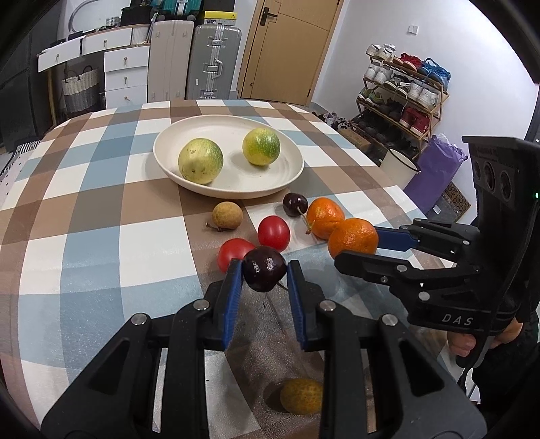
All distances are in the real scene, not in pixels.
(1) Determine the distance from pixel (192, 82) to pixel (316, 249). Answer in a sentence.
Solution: The straight-line distance between pixel (192, 82) and pixel (316, 249) is 184.1 cm.
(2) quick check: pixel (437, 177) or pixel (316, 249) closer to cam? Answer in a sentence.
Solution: Between pixel (437, 177) and pixel (316, 249), the one more in the foreground is pixel (316, 249).
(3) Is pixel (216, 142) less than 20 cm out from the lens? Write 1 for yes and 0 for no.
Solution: 0
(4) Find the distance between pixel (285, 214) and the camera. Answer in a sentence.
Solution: Relative to the camera, pixel (285, 214) sits at a depth of 27.9 cm.
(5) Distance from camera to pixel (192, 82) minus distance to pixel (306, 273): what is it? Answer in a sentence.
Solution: Taking pixel (306, 273) as the reference, pixel (192, 82) is farther away by 125.9 cm.
